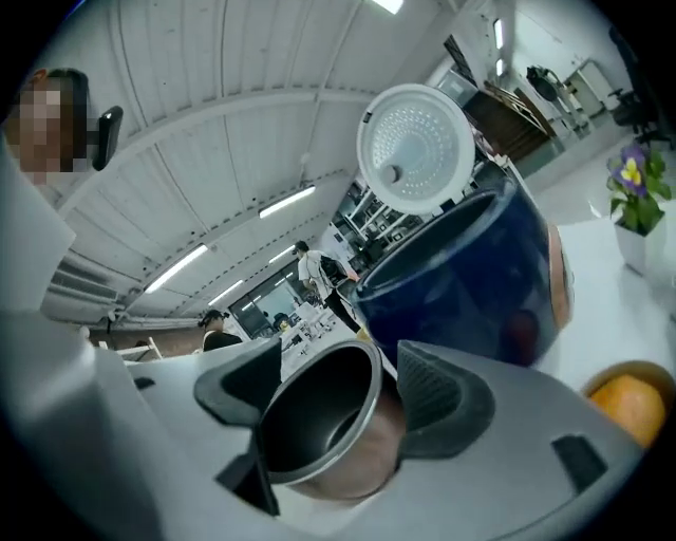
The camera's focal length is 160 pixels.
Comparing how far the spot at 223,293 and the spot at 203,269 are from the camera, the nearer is the spot at 203,269.
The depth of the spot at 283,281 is 5.4 m.
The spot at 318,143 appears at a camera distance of 2.3 m.
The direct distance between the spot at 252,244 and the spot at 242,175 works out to 2.2 m.
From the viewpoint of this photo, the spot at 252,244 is 3.8 m away.
